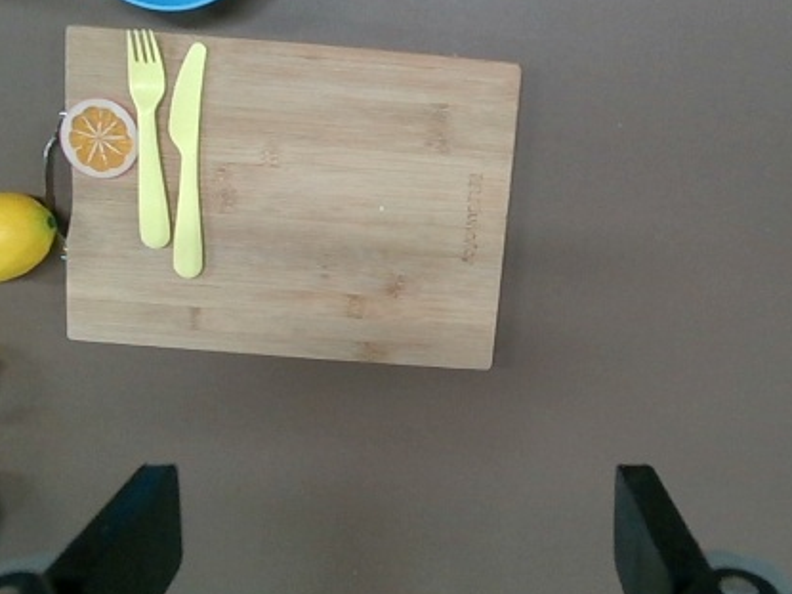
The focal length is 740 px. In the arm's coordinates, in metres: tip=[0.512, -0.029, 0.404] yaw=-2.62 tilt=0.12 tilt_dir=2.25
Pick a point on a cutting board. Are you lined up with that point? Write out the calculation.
Cutting board: at (355, 165)
Where the gripper would land: (421, 175)
Error right in the picture ≈ -0.048 m
Error up in the picture ≈ 0.009 m
Picture right, in the arm's axes = (cos(yaw), sin(yaw)) = (cos(-2.62), sin(-2.62)) = (-0.867, -0.498)
Picture up, in the arm's axes = (-sin(yaw), cos(yaw)) = (0.498, -0.867)
Move = error right · picture right + error up · picture up = -0.048 · (-0.867, -0.498) + 0.009 · (0.498, -0.867) = (0.046, 0.016) m
Target = tip + move = (0.512, -0.029) + (0.046, 0.016) = (0.558, -0.013) m
Length of the move = √(0.046² + 0.016²) = 0.049 m
Lined up (within 0.02 m)? 0.049 ≥ 0.02, so no
